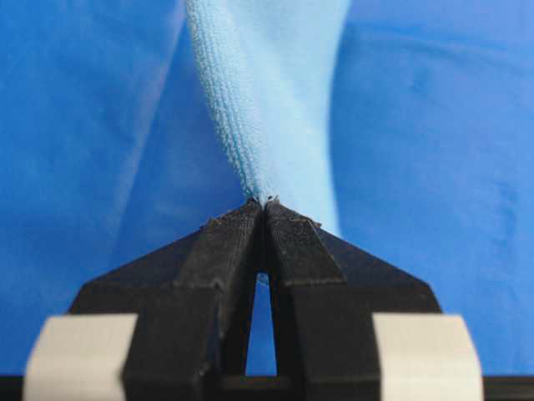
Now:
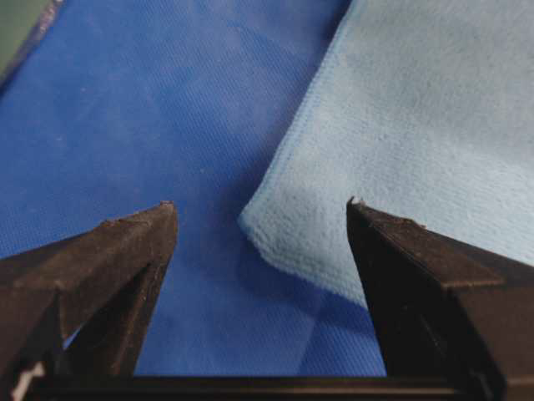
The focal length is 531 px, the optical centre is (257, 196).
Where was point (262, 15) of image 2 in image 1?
[103, 21]
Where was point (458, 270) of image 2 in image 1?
on the gripper
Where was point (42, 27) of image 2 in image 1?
out of view
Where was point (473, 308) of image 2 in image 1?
on the gripper
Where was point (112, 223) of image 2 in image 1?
on the gripper
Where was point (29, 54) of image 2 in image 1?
out of view
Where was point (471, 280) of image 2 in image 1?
on the gripper
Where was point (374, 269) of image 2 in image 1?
on the gripper
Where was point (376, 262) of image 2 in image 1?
on the gripper
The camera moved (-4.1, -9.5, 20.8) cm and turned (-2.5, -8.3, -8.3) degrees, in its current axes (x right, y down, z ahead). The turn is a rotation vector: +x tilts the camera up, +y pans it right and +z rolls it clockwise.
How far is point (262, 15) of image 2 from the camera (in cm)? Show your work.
In image 1: (103, 21)
Lens distortion: small
With the camera's turn undone = (103, 21) rotated by (2.5, 8.3, 8.3) degrees = (209, -15)
Parallax in x = 209 - 262 = -53 px
Pixels from centre = 209 - 257 = -48 px
Depth = (focal length * move right - pixels from centre * move ahead) / parallax = (531 * (-4.1) - (-48) * 20.8) / (-53) = (-2177.1 - (-998.4)) / (-53) = -1178.7 / (-53) = 22.2 cm
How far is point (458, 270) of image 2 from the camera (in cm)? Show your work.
In image 1: it moves with the camera, so can't triangulate
Depth: about 10.2 cm
